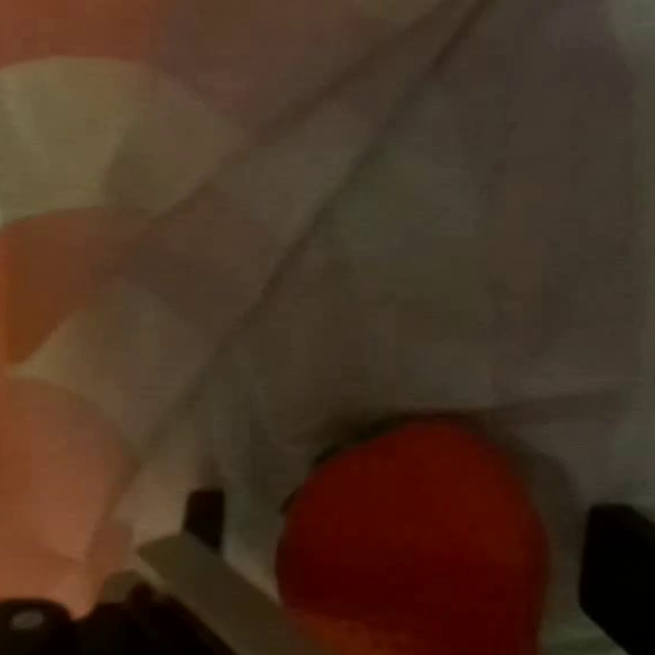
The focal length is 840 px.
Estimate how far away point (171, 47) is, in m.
0.12
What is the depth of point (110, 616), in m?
0.12
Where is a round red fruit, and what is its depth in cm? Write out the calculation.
Pixel: (414, 558)
Opposite edges: (275, 563), (550, 563)
Span in pixels = 550 - 275 = 275 px
Physical span ≈ 4.6 cm
Distance from the camera = focal length · physical span / span in pixels = 840 · 4.6 / 275 = 14.1 cm
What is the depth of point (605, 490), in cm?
15.5
